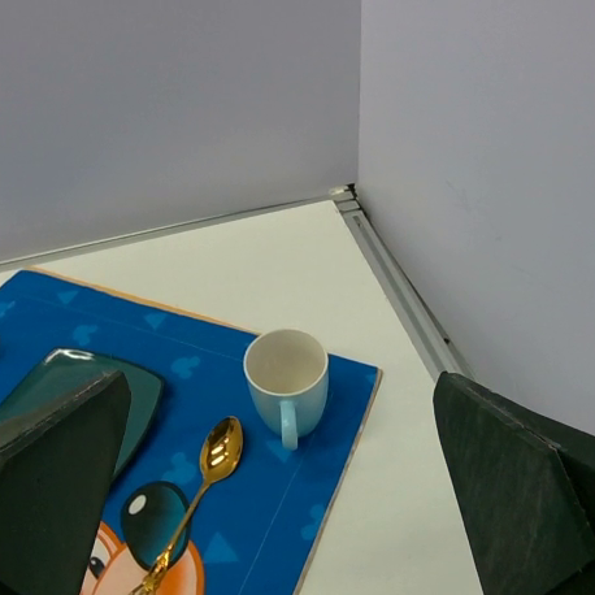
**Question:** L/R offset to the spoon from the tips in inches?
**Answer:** Best guess: 2.3 inches left.

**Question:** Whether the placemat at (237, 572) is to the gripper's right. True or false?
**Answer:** false

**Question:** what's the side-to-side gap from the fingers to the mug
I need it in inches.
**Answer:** Approximately 0.3 inches right.

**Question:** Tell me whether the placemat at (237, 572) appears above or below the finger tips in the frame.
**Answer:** In the frame, the placemat at (237, 572) is below the finger tips.

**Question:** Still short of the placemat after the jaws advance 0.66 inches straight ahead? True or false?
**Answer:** true

